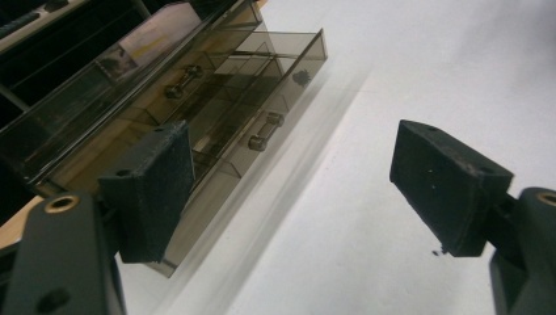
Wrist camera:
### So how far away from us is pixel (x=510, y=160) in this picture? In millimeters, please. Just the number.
240

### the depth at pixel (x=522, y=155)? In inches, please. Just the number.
9.4

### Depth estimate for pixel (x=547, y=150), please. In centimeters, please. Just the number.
23.5

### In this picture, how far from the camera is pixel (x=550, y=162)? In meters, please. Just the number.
0.229

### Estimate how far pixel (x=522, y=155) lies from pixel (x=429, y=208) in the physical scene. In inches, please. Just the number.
8.5

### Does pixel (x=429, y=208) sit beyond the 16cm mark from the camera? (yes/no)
No.

